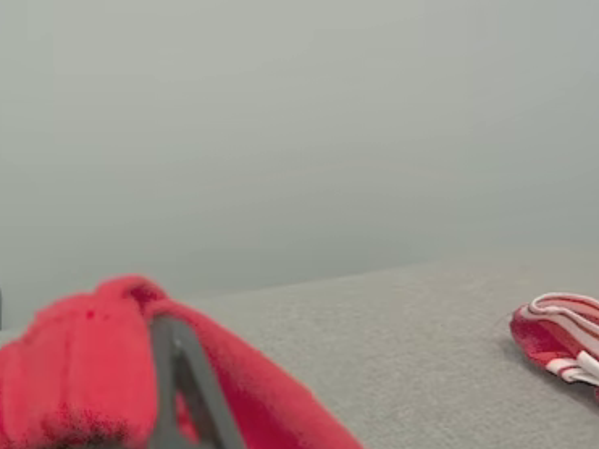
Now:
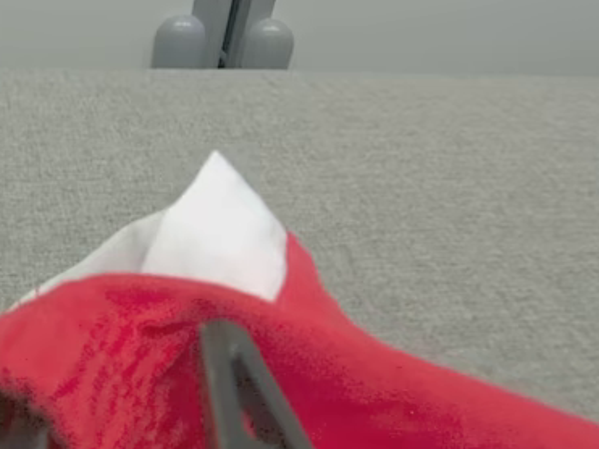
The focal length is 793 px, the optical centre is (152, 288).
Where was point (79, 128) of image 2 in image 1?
out of view
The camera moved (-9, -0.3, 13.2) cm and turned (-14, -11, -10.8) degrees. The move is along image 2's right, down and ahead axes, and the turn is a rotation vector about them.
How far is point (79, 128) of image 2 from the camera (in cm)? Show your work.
Same point in image 1: out of view, so can't triangulate
Depth ≈ 26.8 cm
